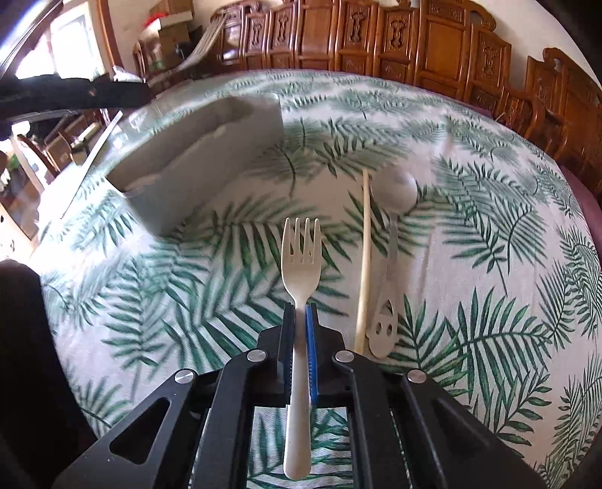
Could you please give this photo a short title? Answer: Gripper Holding a Fork
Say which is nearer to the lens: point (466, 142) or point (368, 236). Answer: point (368, 236)
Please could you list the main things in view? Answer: Gripper, fork, thin stick, spoon-like utensil, grey tray, leaf-patterned tablecloth, carved wooden furniture
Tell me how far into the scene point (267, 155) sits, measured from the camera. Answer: 248 mm
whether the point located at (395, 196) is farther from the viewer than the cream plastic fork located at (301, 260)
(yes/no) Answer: yes
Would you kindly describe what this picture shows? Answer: A black gripper holds a pale fork above a table with a leaf-patterned cloth, where a spoon-like utensil, a thin stick and a grey tray are lying.
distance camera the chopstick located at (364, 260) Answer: 157 mm
